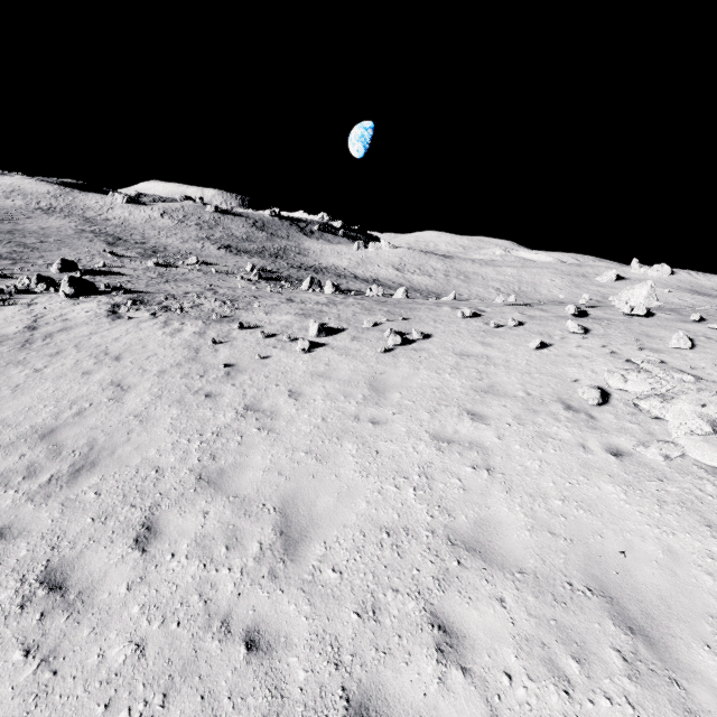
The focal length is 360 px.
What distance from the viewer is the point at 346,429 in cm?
718

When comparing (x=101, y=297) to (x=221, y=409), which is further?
(x=101, y=297)

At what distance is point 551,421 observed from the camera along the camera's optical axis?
696 centimetres

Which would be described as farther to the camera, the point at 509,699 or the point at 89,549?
the point at 89,549

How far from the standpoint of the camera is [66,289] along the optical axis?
2000 cm

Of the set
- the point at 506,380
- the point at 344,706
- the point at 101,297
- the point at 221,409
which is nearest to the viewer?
the point at 344,706

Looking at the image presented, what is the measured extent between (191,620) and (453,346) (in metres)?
8.99

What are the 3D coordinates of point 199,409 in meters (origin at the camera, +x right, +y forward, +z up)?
(-3.56, 8.05, -1.15)

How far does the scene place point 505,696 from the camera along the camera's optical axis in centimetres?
337

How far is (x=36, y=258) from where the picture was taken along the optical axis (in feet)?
120

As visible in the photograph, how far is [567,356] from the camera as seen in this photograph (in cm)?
958

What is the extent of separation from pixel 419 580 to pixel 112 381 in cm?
907

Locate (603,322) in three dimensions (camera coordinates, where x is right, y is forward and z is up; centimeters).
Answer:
(821, 1202, 122)

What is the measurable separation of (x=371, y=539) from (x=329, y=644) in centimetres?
134

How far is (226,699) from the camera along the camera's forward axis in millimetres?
3393

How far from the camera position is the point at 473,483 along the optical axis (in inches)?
225

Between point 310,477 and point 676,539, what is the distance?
5.08 m

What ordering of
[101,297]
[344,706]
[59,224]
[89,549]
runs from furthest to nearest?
[59,224]
[101,297]
[89,549]
[344,706]

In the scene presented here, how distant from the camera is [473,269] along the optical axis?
78.2 metres

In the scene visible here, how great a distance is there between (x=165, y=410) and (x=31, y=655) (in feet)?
15.9

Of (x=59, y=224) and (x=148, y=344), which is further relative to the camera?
(x=59, y=224)

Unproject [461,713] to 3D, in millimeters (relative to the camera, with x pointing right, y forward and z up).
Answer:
(934, 3266, -3230)

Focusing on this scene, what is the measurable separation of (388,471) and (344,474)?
74cm
